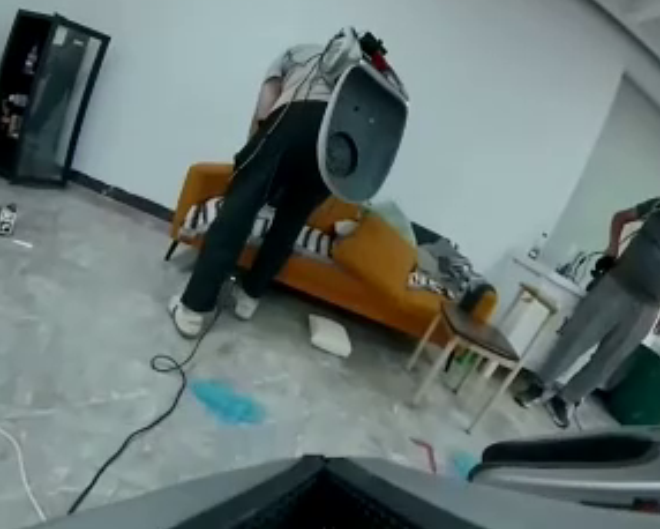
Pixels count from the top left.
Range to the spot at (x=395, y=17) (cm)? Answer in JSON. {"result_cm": 193}
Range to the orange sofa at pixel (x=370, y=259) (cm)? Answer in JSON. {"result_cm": 162}
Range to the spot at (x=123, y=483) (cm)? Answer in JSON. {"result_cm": 62}
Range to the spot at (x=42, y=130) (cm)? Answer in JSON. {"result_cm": 171}
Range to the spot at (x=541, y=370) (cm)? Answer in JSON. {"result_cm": 195}
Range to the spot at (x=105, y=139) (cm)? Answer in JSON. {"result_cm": 205}
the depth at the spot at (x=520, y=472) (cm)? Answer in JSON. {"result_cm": 13}
